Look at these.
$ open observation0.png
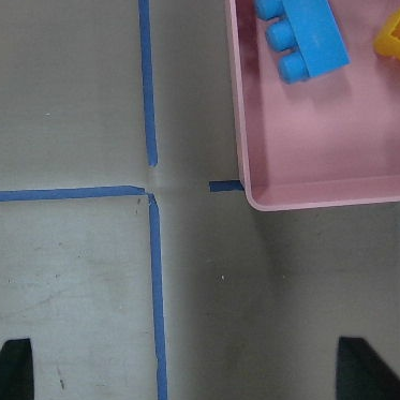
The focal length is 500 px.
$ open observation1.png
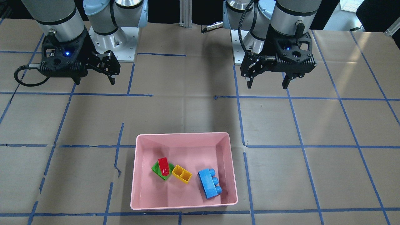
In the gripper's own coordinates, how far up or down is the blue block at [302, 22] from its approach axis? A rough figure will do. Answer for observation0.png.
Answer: 15 cm up.
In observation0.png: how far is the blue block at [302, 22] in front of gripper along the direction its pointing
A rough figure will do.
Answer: 31 cm.
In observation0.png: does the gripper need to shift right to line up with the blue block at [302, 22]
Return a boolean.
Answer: True
